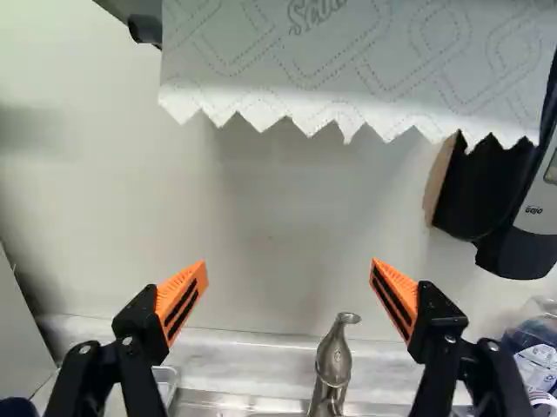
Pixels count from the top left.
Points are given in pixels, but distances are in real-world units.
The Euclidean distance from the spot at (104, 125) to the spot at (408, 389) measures 68.8 centimetres.
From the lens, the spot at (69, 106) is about 28.3 centimetres away.
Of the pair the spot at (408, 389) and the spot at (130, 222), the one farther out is the spot at (408, 389).
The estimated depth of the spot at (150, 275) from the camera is 36.9 centimetres.
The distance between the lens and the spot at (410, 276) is 35.2 centimetres.
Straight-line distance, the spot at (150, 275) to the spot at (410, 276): 45.2 centimetres.
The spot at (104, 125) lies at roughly 29.0 centimetres from the camera.
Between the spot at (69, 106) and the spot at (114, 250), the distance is 22.6 centimetres.
